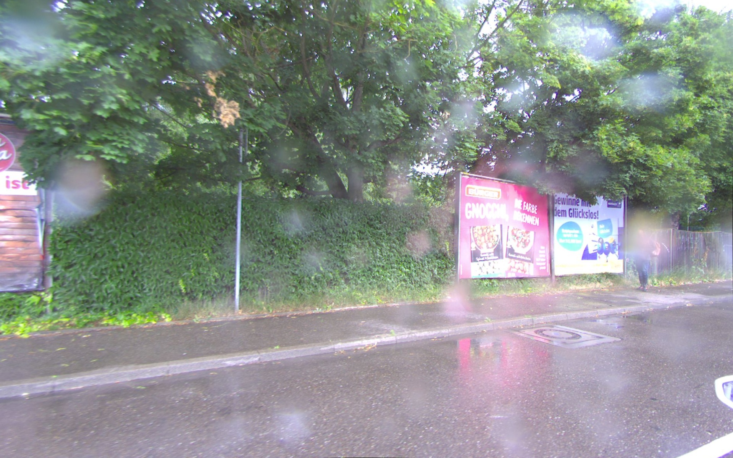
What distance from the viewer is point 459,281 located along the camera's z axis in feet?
32.2

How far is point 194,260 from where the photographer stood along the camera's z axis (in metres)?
6.79

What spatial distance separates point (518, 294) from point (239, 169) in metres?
7.19

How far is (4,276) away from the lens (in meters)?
5.66

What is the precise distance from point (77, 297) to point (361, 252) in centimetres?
516

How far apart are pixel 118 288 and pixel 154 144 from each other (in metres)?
2.38

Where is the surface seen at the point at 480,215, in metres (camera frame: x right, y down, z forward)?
(3.01, -0.43, 10.19)

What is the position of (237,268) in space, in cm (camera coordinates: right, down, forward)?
(-249, 67, 708)

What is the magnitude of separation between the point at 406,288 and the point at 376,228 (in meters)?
1.52

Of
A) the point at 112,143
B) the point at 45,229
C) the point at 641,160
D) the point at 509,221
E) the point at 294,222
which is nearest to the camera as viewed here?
the point at 112,143

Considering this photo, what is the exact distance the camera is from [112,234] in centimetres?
621

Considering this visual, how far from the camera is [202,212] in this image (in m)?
6.93

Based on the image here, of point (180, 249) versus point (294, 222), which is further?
point (294, 222)

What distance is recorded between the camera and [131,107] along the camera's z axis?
13.4 ft

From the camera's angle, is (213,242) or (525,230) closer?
(213,242)

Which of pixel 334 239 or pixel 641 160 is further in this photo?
pixel 641 160

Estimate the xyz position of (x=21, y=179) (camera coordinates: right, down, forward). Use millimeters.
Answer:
(-4869, -705, 5263)

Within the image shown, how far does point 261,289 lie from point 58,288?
315 cm

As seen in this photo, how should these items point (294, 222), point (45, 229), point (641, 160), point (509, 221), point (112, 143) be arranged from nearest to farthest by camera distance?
point (112, 143)
point (45, 229)
point (294, 222)
point (641, 160)
point (509, 221)

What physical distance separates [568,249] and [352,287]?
776cm

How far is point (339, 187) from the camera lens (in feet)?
31.9

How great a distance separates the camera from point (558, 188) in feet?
33.9

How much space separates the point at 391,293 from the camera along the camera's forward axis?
8.39m
